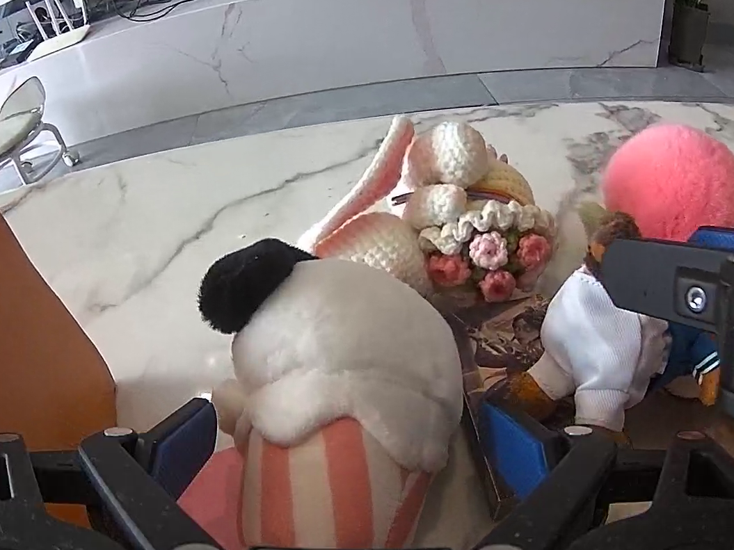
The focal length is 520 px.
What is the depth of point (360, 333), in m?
0.142
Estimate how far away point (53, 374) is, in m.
0.177
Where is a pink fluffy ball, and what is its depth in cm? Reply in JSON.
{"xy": [673, 177], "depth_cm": 20.3}
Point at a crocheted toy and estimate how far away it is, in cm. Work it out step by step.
Pixel: (472, 234)
Endpoints: (361, 178), (552, 247)
Size in the image = sqrt((552 - 361)^2 + (247 - 178)^2) = 203 px
Physical size: about 8.4 cm
Depth = focal length * physical size / size in the image = 520 * 8.4 / 203 = 21.5 cm
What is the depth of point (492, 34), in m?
1.262
